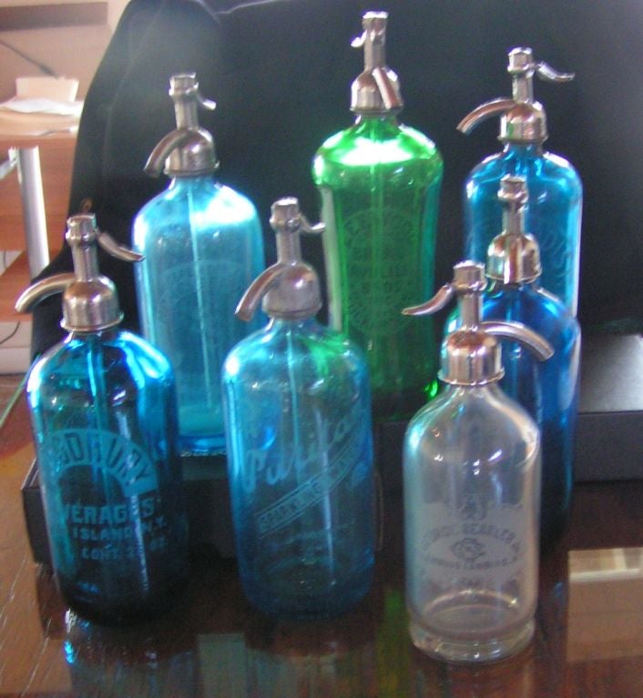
Hey, how wide's the aqua blue bottle near <299, 446>?
1. 10.0cm
2. 4.7cm
3. 21.3cm
1
How far back from the lens is the silver bottle top near <474, 334>?
1. 22.4cm
2. 216.5cm
3. 101.7cm
4. 47.8cm
3
Can you estimate how long the faceted green bottle near <382, 231> is?
1. 7.4cm
2. 32.3cm
3. 12.1cm
4. 19.8cm
2
Let me know the depth of the aqua blue bottle near <299, 446>.
1. 234.1cm
2. 52.0cm
3. 110.3cm
3
Give me the depth of the tapered bottle shoulder near <100, 366>.
1. 108.2cm
2. 63.8cm
1
Compare the bottle neck near <94, 336> with the aqua blue bottle near <299, 446> and say which is bigger.
1. the bottle neck
2. the aqua blue bottle
2
Estimate depth: the glass bottle base near <471, 645>.
1. 231.3cm
2. 107.0cm
2
